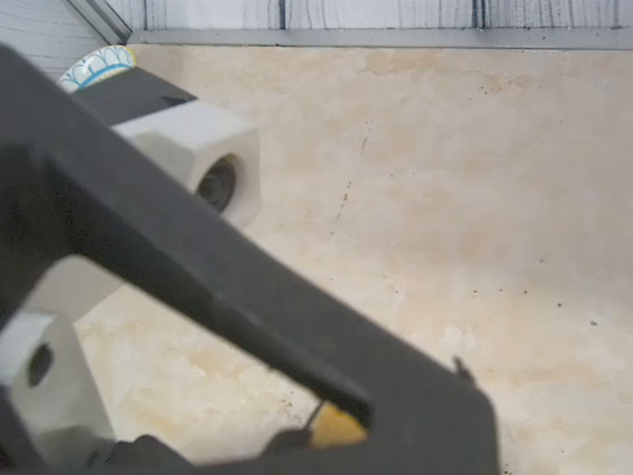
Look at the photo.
The surface at (449, 33) appears at a camera distance of 477 mm.
In the real scene, the surface at (356, 340) and the surface at (338, 185) are separated by 392 mm, point to point.
The surface at (550, 68) and the surface at (526, 419) sit about 255 mm from each other.
The distance between the lens and the surface at (338, 185) is 449 mm.
distance from the surface at (449, 33) to the surface at (438, 17) is roughly 26 mm
Of the surface at (526, 419) and the surface at (356, 340), the more distant from the viewpoint is the surface at (526, 419).
The camera depth at the surface at (580, 94) is 381 mm.
By my estimate, the surface at (438, 17) is 493 mm from the camera.
